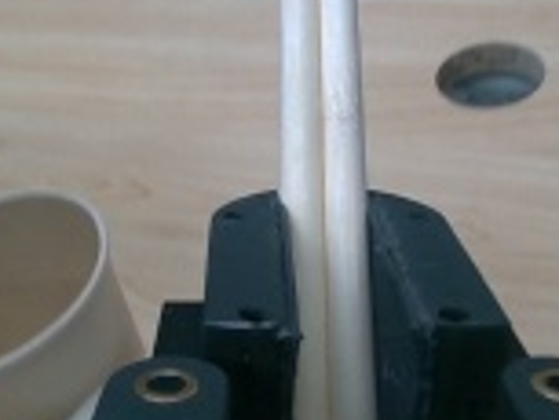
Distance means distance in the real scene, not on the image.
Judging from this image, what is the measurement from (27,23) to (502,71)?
317mm

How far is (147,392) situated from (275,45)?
389 millimetres

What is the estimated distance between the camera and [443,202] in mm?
332

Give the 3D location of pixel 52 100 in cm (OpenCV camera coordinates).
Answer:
(-13.1, -6.3, 45.6)

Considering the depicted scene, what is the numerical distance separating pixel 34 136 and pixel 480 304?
0.391 m

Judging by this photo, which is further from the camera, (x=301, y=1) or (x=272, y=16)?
(x=272, y=16)

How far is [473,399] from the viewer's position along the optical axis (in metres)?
0.076

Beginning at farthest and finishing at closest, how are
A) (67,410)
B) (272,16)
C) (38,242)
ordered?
(272,16) > (38,242) > (67,410)

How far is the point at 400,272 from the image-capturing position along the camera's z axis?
85mm

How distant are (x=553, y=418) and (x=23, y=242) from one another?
23.8cm

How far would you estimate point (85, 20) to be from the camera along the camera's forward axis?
51.2cm

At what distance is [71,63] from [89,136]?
7.8 cm

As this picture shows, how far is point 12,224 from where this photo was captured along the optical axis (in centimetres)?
27.1

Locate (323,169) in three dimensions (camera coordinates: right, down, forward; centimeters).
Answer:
(0.6, -0.5, 10.4)

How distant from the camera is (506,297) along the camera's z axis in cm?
29.4

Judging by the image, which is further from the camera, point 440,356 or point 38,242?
point 38,242

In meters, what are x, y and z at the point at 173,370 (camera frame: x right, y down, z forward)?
(-0.010, 0.014, 0.071)

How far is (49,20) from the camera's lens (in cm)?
52.4

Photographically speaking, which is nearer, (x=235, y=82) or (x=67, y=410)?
(x=67, y=410)

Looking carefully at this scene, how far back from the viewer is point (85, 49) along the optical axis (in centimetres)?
48.6

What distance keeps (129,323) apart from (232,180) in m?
0.117

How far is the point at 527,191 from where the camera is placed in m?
0.326

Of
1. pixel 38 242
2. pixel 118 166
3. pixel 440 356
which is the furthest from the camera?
pixel 118 166
